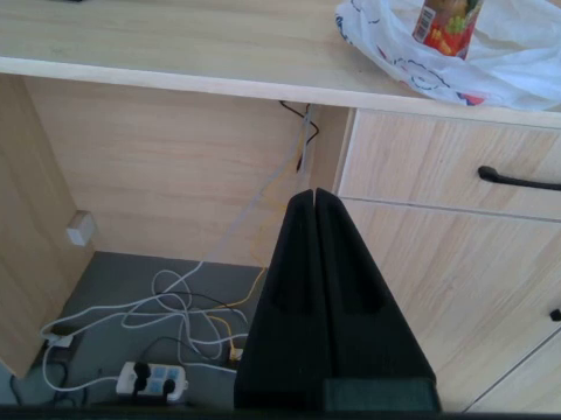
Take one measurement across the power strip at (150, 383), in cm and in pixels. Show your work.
True size ≈ 8.0 cm
Edge pixels: (149, 395), (152, 364)
Apparent size = √((152 - 149)² + (395 - 364)²) = 31 px
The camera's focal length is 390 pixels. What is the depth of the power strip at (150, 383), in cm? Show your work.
Depth = focal length × true size / apparent size = 390 × 8.0 / 31 = 100.6 cm
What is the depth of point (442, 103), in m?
0.406
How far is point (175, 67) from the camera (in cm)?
41.2
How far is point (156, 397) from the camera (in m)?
1.026
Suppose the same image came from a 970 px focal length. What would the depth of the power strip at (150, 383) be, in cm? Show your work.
Depth = focal length × true size / apparent size = 970 × 8.0 / 31 = 250.3 cm
